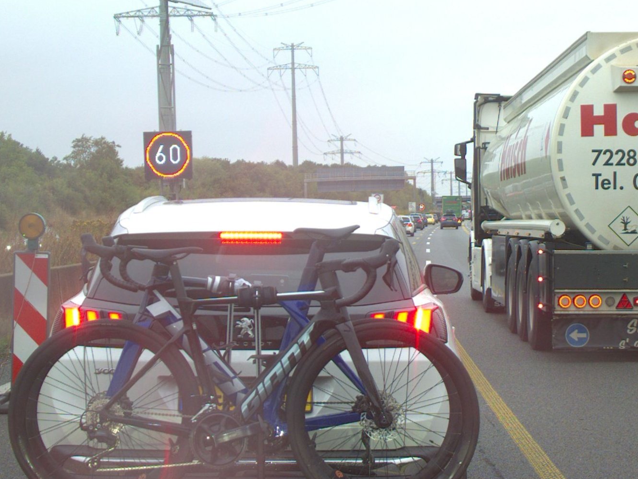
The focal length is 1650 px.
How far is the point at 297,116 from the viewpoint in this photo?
5.81 metres

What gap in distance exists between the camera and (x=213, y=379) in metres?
6.36

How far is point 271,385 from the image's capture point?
630cm

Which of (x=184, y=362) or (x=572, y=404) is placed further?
(x=572, y=404)

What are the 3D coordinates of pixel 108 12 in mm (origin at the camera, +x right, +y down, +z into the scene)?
(-1589, -1704, 12487)

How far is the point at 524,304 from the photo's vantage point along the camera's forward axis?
2075 centimetres

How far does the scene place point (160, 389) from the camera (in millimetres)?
6208

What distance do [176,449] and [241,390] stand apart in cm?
39

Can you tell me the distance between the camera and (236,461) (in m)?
5.90

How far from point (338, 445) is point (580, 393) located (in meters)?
8.00

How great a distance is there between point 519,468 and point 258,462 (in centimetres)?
424

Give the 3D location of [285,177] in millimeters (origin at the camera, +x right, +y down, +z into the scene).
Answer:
(-120, -223, 5926)

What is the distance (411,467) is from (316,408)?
414 mm

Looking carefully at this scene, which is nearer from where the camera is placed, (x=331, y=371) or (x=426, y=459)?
(x=331, y=371)

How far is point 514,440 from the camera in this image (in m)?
10.9

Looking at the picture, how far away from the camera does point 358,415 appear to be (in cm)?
600

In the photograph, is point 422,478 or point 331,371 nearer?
point 331,371

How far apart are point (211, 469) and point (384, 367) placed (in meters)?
0.98

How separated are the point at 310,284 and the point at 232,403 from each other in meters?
0.67

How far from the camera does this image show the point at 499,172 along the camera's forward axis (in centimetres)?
2622

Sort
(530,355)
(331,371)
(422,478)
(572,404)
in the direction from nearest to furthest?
1. (331,371)
2. (422,478)
3. (572,404)
4. (530,355)

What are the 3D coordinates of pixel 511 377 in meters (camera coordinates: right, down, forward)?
(1.80, 1.28, 15.33)

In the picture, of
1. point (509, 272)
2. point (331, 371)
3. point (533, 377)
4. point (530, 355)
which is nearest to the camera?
point (331, 371)
